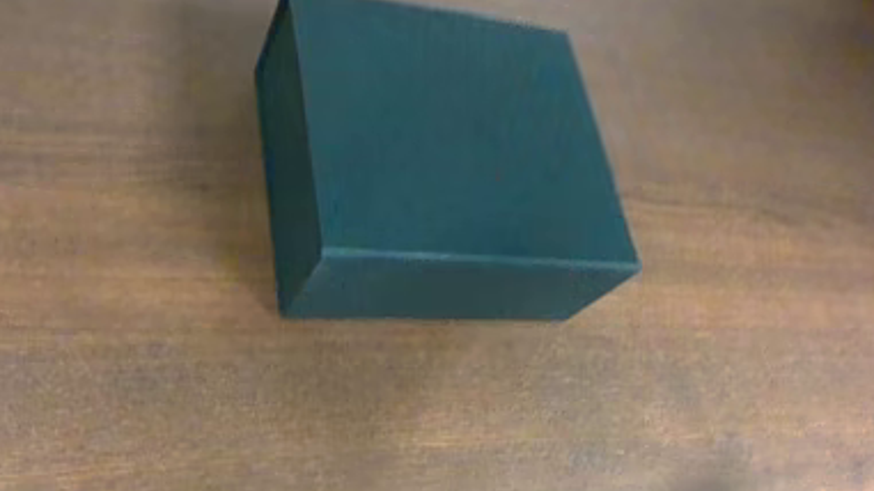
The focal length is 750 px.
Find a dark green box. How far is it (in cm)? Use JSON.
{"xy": [448, 216], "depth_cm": 40.6}
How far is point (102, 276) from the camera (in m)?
0.414
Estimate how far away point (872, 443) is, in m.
0.578
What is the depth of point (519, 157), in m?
0.444
